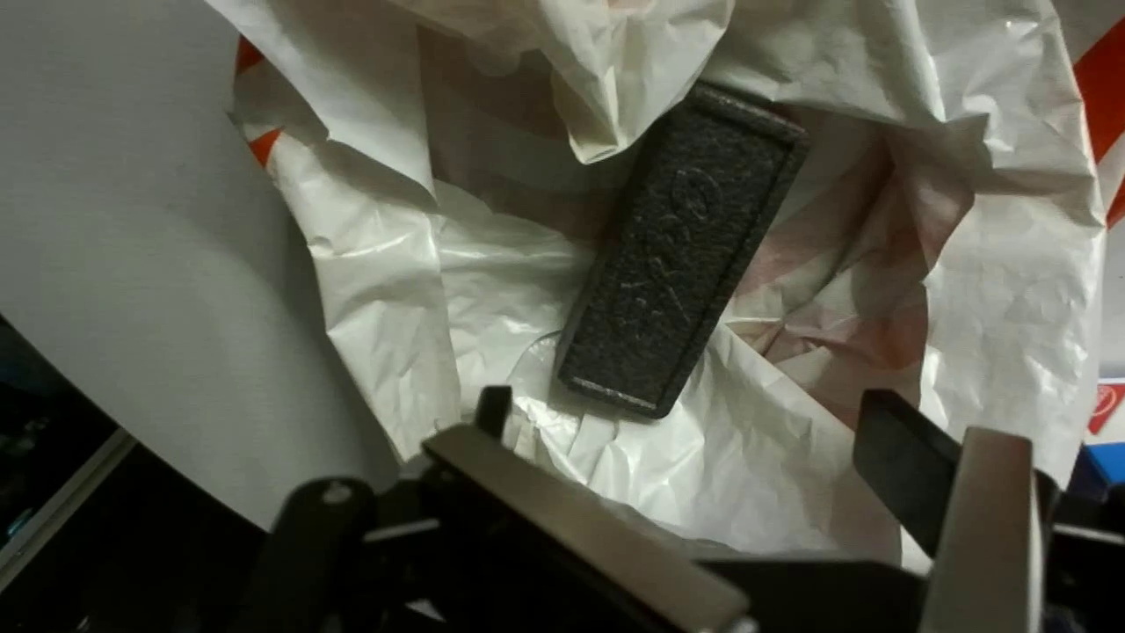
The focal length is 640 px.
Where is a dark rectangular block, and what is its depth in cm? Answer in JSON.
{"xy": [724, 150], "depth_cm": 21.6}
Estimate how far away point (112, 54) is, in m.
0.26
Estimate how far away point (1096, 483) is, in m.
0.24
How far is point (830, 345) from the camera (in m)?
0.27
